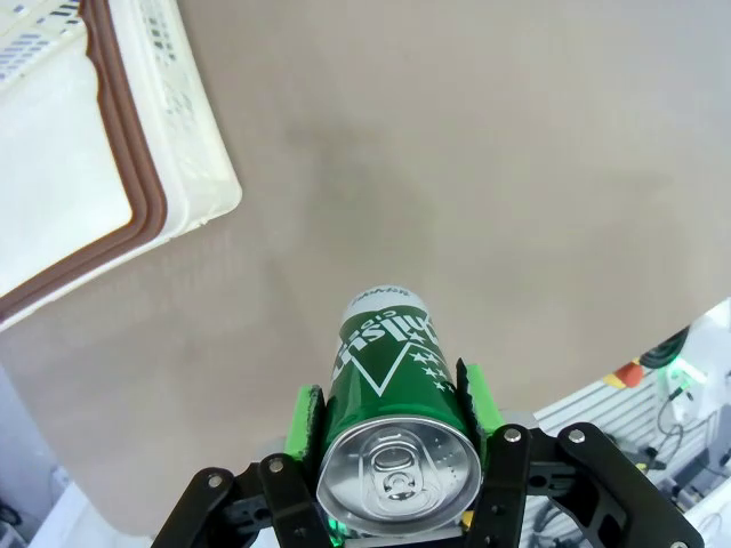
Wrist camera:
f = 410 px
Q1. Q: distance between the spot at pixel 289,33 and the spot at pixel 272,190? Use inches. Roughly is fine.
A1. 6

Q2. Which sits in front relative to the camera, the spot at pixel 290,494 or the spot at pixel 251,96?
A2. spot at pixel 290,494

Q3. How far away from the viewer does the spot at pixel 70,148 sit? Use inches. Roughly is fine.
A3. 13

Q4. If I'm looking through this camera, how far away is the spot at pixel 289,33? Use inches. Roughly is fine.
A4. 13

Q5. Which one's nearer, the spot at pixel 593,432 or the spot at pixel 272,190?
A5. spot at pixel 593,432

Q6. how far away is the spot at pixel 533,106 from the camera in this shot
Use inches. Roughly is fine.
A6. 14

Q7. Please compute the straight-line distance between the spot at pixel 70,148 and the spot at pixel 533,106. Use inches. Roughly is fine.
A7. 18

